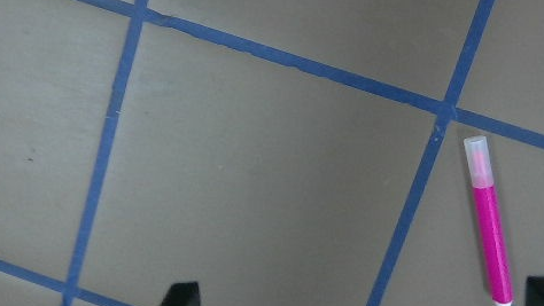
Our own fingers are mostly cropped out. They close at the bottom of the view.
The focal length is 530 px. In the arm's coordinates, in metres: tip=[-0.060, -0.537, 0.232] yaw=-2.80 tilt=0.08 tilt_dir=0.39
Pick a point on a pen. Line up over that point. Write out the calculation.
Pen: at (476, 150)
Where the gripper would land: (363, 139)
Offset right in the image ≈ 0.081 m
Offset up in the image ≈ -0.008 m
Image right, in the arm's axes = (cos(yaw), sin(yaw)) = (cos(-2.80), sin(-2.80)) = (-0.942, -0.335)
Image up, in the arm's axes = (-sin(yaw), cos(yaw)) = (0.335, -0.942)
Move = offset right * image right + offset up * image up = 0.081 * (-0.942, -0.335) + (-0.008) * (0.335, -0.942) = (-0.079, -0.020) m
Goal = tip + move = (-0.060, -0.537) + (-0.079, -0.020) = (-0.139, -0.557) m
Distance to move = sqrt((-0.079)^2 + (-0.020)^2) = 0.081 m
Already lined up (within 0.02 m)? 0.081 >= 0.02, so no
